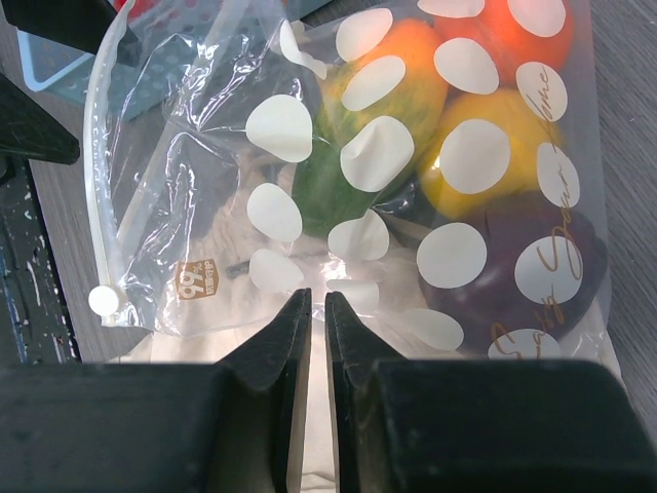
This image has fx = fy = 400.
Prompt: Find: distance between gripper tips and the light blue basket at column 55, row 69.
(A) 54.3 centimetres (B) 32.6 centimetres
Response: (B)

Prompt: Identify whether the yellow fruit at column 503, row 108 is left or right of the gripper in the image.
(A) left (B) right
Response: (B)

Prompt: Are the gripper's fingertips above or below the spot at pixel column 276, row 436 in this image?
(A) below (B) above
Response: (B)

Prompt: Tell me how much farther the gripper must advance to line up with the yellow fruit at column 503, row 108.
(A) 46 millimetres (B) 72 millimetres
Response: (B)

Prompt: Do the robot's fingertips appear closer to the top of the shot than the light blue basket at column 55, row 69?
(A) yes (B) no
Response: (B)

